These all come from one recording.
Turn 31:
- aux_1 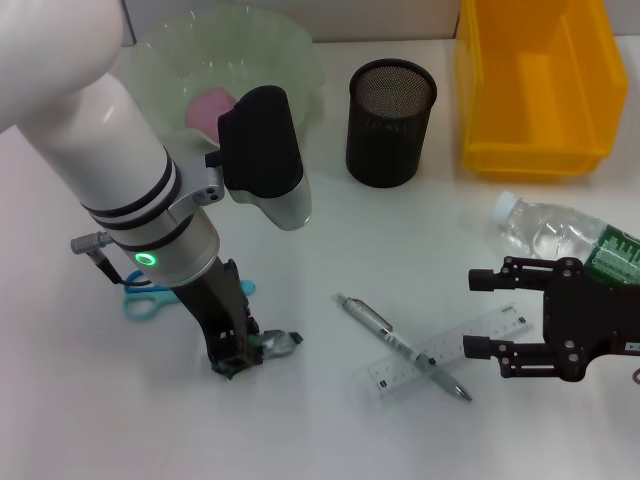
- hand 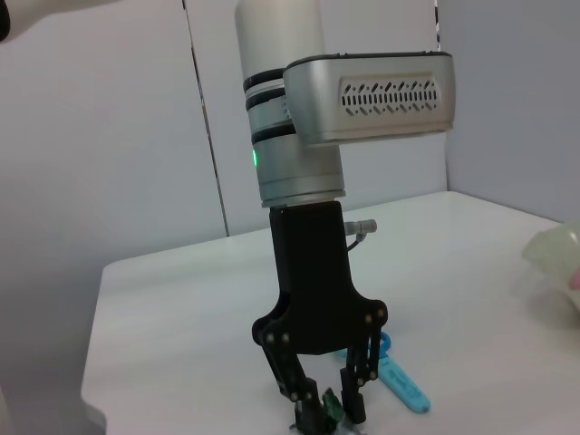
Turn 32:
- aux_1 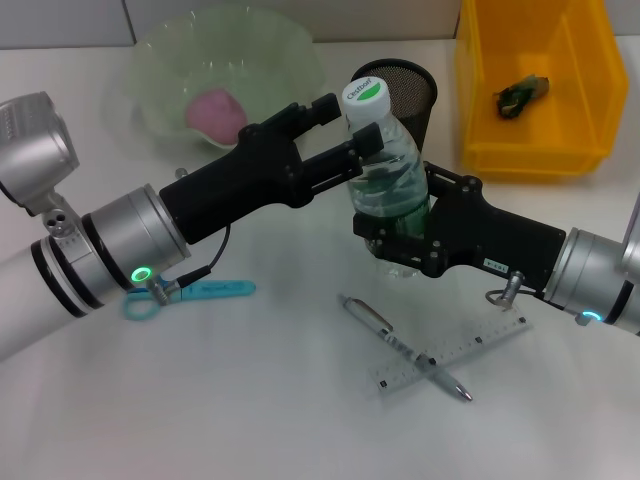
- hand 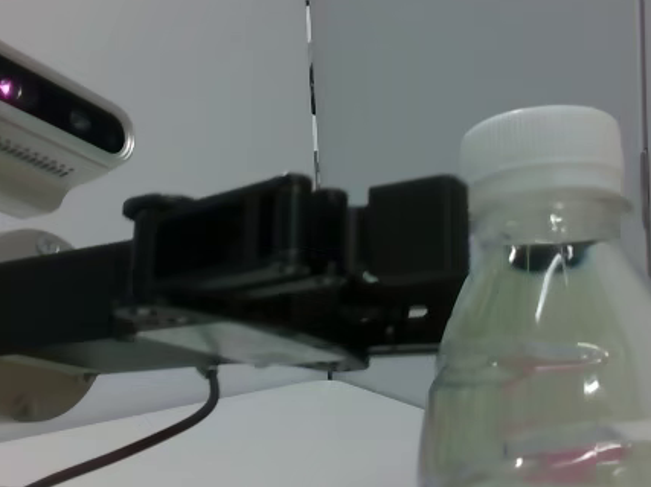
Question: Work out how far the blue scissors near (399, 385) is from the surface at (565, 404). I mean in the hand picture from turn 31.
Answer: approximately 0.113 m

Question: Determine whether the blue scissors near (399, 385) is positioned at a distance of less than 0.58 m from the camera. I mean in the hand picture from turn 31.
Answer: yes

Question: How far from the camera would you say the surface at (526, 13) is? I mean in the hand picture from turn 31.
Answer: approximately 0.718 m

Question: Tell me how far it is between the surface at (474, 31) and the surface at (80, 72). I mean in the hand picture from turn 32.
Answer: approximately 0.342 m

